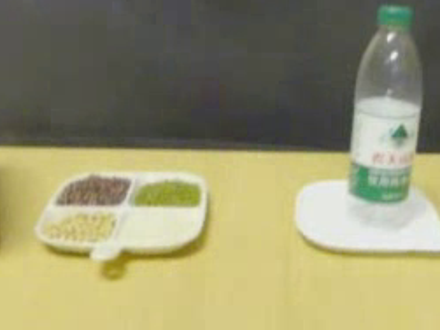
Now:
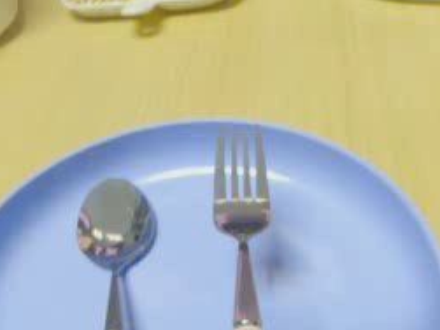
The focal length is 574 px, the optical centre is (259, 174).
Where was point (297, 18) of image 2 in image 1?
[247, 269]
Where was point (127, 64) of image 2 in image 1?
[91, 305]
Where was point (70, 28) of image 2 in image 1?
[42, 258]
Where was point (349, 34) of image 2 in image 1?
[293, 287]
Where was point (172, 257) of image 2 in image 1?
out of view
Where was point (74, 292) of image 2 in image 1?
out of view
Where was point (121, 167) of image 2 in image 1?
out of view
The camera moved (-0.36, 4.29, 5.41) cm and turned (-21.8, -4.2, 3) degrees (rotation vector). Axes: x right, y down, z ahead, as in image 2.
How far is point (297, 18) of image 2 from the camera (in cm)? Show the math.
Match in image 1: (247, 269)
Lens distortion: too large to triangulate
Depth ≈ 42.5 cm
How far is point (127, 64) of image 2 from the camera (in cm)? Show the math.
Match in image 1: (91, 305)
Lens distortion: too large to triangulate
Depth ≈ 39.1 cm
